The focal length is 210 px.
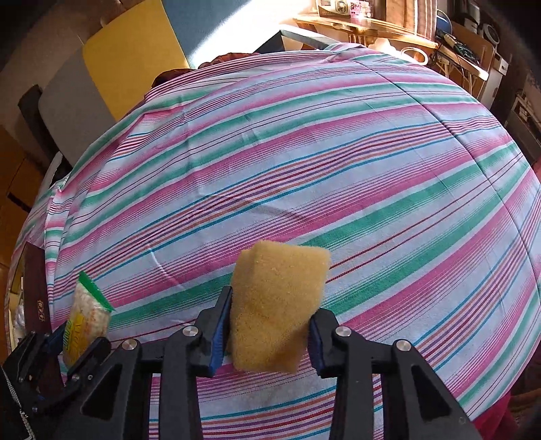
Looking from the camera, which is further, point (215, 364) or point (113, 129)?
point (113, 129)

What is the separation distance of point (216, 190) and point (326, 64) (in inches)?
12.31

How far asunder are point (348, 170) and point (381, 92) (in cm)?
18.1

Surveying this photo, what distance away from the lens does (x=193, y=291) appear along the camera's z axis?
0.149 meters

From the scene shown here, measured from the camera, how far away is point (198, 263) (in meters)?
0.158

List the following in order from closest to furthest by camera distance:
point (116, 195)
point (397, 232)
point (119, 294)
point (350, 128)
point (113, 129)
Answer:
1. point (397, 232)
2. point (119, 294)
3. point (350, 128)
4. point (116, 195)
5. point (113, 129)

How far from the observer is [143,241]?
0.177 metres

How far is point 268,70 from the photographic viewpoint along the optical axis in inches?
11.48

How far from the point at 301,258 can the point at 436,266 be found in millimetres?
119

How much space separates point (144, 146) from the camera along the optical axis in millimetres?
246

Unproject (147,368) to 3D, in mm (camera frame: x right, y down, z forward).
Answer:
(-47, 52, 61)

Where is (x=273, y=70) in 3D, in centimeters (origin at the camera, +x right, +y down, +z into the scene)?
(1.4, -30.4, 29.2)

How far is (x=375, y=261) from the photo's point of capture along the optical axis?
132 mm

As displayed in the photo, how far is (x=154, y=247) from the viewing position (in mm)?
172

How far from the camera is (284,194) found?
16.9 centimetres

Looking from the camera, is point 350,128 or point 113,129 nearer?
point 350,128

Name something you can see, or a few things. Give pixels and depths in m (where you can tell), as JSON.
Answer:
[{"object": "packet", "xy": [86, 318]}, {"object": "yellow sponge", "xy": [276, 305], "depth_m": 0.090}]

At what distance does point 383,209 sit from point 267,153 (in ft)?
0.387
